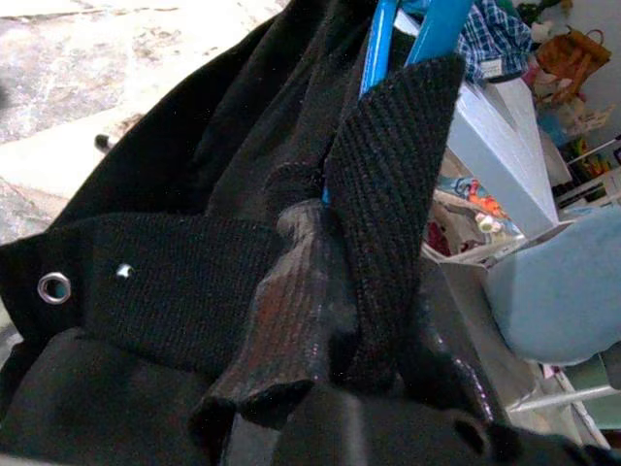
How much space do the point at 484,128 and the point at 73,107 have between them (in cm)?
95.5

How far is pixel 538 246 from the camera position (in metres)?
1.003

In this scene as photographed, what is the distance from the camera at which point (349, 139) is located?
6.0cm

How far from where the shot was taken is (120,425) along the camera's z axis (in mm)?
85

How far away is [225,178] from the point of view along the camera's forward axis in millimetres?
135

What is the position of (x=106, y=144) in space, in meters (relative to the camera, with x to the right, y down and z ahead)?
(-0.507, -0.210, 0.972)

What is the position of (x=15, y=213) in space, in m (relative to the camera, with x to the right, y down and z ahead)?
(-0.604, -0.031, 0.798)

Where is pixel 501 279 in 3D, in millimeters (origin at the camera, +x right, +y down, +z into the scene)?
(520, 138, 1044)

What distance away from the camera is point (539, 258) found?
3.233 feet

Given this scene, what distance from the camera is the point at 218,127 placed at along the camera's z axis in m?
0.149

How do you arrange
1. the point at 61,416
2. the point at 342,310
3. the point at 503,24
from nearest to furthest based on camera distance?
the point at 342,310 < the point at 61,416 < the point at 503,24

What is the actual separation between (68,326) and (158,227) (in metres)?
0.044

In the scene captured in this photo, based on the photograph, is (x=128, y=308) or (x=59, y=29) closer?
(x=128, y=308)

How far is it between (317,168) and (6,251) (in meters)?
0.097

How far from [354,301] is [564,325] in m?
1.108

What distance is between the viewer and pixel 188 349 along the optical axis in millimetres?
94

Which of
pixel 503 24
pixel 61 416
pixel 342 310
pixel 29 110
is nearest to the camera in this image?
pixel 342 310

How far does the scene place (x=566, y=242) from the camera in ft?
3.169

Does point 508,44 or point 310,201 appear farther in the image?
point 508,44

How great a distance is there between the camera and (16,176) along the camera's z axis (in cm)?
82.4

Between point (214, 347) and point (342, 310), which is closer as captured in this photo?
point (342, 310)

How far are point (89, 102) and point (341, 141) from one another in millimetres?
1147

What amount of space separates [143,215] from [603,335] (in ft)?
3.707
